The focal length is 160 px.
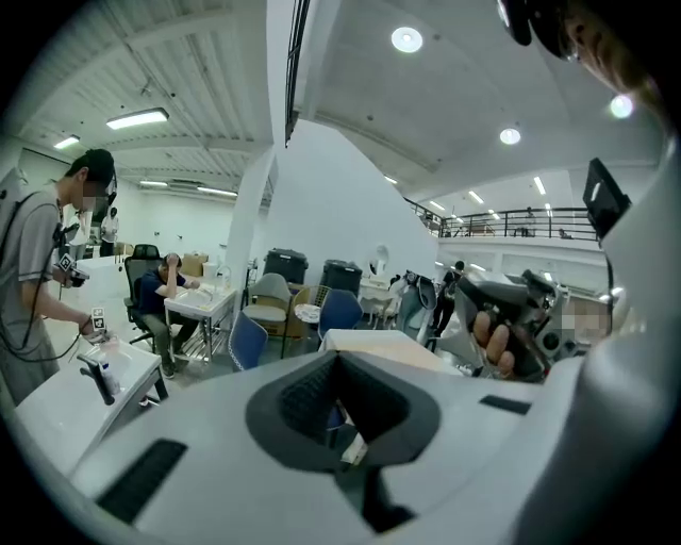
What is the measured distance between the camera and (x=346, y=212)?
2.926m

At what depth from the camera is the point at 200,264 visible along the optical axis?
12.669ft

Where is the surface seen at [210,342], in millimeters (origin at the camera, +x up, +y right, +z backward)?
(-613, -1120, -1128)

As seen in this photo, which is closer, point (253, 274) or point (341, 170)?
point (341, 170)

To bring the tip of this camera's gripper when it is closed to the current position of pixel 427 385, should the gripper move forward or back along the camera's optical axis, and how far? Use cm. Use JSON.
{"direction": "back", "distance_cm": 4.8}

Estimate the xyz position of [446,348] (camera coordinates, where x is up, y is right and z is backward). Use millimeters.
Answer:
(-694, 994, -1221)

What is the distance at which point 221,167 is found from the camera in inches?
104.16

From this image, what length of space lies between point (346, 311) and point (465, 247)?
5223mm

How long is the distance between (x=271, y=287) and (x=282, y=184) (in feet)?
6.246

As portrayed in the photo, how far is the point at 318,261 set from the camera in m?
2.883

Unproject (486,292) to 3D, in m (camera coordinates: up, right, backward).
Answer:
(-0.018, 0.134, -0.113)

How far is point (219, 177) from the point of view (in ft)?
10.110

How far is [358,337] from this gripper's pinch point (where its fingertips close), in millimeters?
959

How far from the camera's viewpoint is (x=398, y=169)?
243.47 inches

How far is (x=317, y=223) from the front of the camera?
2.799 m

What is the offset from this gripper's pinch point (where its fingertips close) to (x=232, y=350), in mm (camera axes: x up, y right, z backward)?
(-174, -313, -281)

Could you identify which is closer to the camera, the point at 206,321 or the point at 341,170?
the point at 206,321

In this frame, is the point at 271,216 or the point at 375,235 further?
the point at 375,235

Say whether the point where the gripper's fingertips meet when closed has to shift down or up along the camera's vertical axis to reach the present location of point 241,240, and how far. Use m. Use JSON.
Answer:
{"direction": "up", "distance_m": 0.436}

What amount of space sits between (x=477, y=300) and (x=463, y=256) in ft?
21.228

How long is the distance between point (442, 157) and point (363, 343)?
7.263 m

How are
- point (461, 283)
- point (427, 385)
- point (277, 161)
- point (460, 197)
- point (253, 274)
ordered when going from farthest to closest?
point (460, 197) > point (253, 274) > point (277, 161) > point (461, 283) > point (427, 385)

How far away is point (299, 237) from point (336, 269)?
0.990 m

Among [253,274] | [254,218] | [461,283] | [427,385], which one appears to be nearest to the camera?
[427,385]

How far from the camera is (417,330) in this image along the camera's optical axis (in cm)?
326.7

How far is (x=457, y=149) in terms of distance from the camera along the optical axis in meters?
4.041

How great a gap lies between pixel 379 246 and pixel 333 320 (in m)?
2.222
